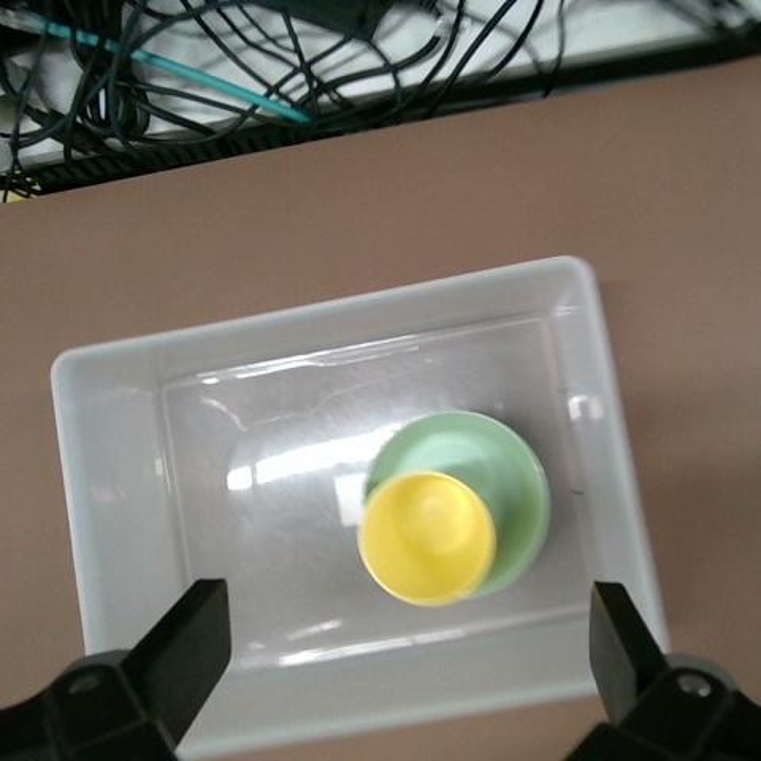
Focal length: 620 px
### Gripper aimed at the yellow cup, within 0.02 metres? Yes or no?
no

### What is the depth gap between the gripper fingertips and the yellow cup, along the approach direction only? Round it. Answer in a sentence.
Along the tool axis, the yellow cup sits beyond the tool tip by 0.20 metres.

